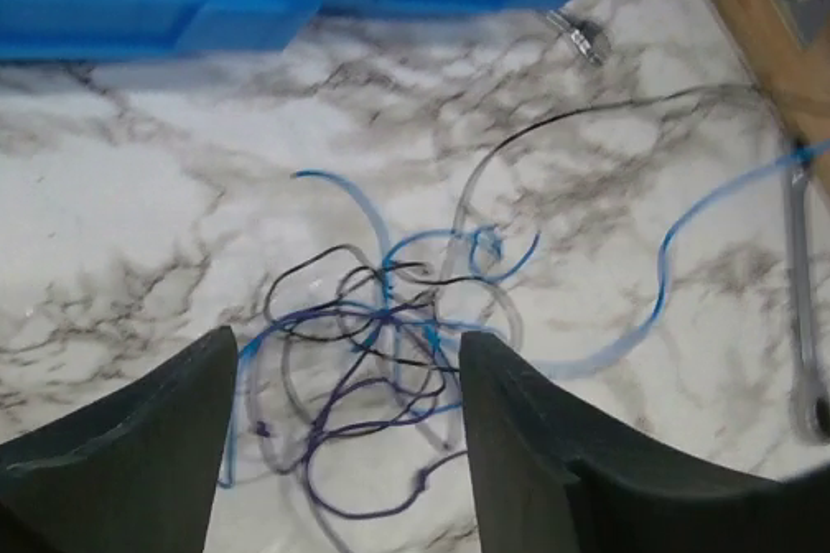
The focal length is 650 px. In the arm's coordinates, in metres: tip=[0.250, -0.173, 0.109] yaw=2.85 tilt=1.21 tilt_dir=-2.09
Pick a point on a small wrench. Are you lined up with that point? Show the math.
Small wrench: pixel (812, 407)
Going straight down, the gripper lands at: (217, 383)
Gap right in the image ≈ 0.397 m
Gap up in the image ≈ 0.003 m
Image right, in the arm's axes = (cos(yaw), sin(yaw)) = (cos(2.85), sin(2.85)) = (-0.958, 0.287)
Image up, in the arm's axes = (-sin(yaw), cos(yaw)) = (-0.287, -0.958)
Move = gap right · image right + gap up · image up = 0.397 · (-0.958, 0.287) + 0.003 · (-0.287, -0.958) = (-0.381, 0.111) m
New position = tip + move = (0.250, -0.173) + (-0.381, 0.111) = (-0.131, -0.062) m
Length of the move = √((-0.381)² + 0.111²) = 0.397 m
Lined up (within 0.02 m)? 0.397 ≥ 0.02, so no
